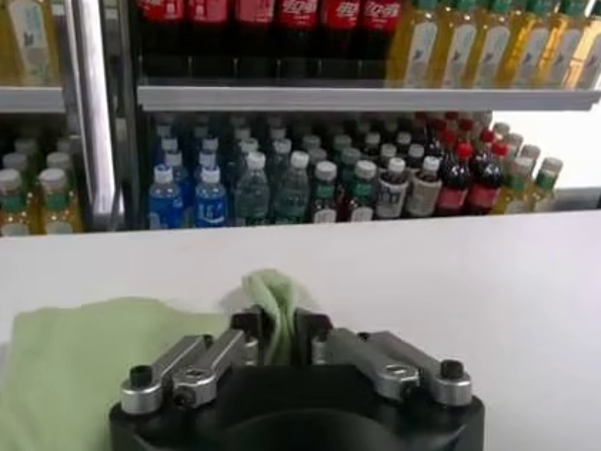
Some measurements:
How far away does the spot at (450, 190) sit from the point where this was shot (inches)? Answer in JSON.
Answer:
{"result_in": 31.8}
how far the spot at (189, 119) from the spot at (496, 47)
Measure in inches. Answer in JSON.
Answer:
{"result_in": 21.1}
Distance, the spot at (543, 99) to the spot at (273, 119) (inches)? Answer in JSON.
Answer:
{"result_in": 18.0}
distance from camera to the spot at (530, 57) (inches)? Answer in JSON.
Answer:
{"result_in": 32.5}
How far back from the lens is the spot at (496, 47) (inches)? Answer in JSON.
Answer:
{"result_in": 31.3}
